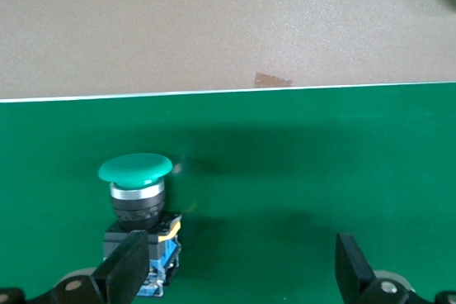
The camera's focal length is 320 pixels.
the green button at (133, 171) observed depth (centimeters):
17
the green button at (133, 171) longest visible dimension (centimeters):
4
